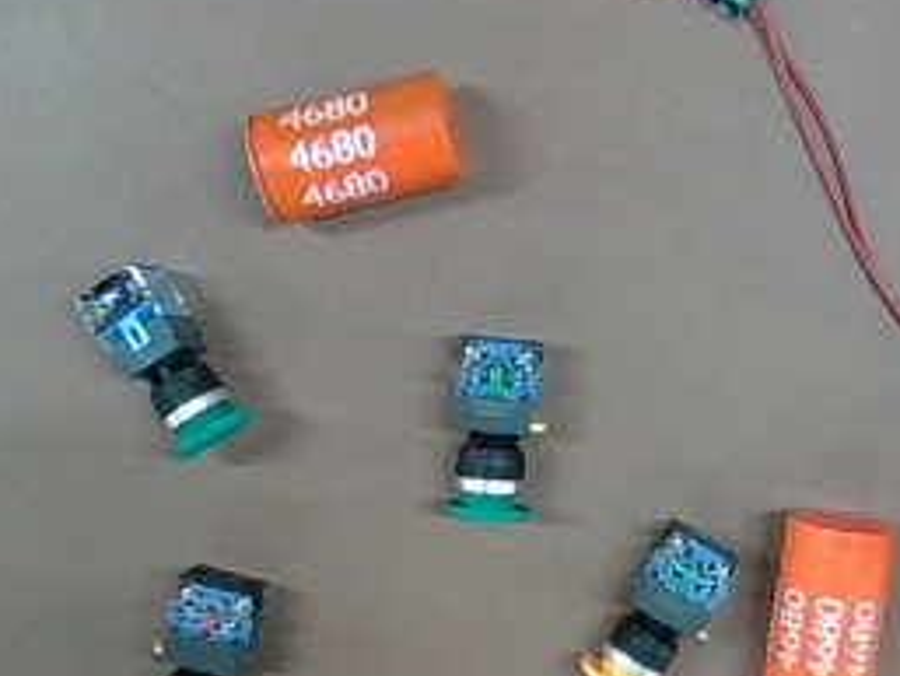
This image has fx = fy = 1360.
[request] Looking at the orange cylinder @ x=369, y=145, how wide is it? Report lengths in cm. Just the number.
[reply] 4.5
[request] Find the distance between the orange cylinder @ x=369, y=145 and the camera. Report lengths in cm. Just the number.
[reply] 53.5
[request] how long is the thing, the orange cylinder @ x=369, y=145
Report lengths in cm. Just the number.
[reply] 8.1
